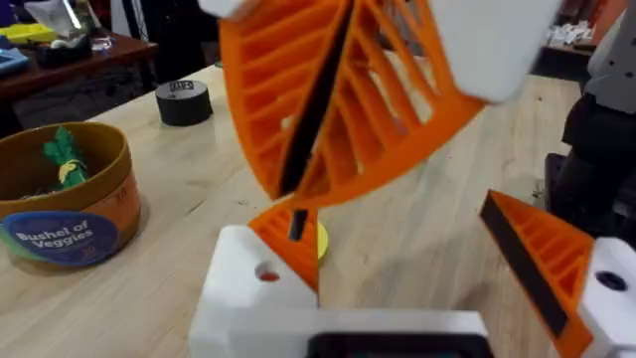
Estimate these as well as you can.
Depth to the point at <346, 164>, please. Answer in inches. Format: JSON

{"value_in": 4.7}

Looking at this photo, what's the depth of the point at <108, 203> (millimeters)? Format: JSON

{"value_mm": 338}

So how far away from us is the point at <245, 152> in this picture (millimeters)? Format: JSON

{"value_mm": 134}

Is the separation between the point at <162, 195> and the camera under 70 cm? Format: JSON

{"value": true}

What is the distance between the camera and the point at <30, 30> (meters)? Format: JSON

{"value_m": 1.363}

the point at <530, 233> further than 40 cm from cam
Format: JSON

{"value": false}

